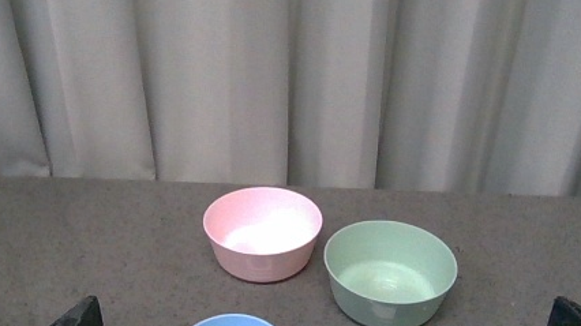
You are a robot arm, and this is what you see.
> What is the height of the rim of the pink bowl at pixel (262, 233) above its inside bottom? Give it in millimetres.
43 mm
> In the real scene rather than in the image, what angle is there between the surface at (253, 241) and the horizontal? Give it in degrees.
11°
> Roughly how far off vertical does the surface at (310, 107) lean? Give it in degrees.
1°
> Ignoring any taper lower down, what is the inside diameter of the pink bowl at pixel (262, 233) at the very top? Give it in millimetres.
112 mm
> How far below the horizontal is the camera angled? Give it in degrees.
28°
